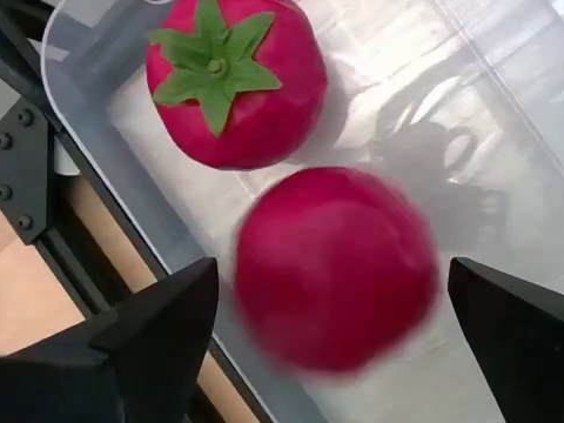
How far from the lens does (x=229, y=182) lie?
202 millimetres

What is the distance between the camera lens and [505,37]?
155 millimetres

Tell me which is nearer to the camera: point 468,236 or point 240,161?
point 240,161

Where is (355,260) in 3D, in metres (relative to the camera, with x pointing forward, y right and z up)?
(0.119, 0.023, -0.015)

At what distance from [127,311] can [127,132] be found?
16.4 centimetres

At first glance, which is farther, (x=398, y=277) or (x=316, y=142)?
(x=316, y=142)

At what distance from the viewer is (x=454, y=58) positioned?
0.16 m

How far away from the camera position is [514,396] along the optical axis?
0.08 meters

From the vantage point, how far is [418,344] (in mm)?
184

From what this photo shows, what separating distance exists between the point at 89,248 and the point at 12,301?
84mm

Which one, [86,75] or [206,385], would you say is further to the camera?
[206,385]

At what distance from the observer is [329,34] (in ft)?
0.58

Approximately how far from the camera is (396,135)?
174 mm

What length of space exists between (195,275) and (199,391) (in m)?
0.16

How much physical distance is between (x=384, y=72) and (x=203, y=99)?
0.09m

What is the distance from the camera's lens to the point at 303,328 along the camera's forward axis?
125 mm

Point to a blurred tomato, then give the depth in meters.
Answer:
[333, 269], 0.120 meters

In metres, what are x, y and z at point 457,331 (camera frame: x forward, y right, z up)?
(0.178, 0.085, -0.058)
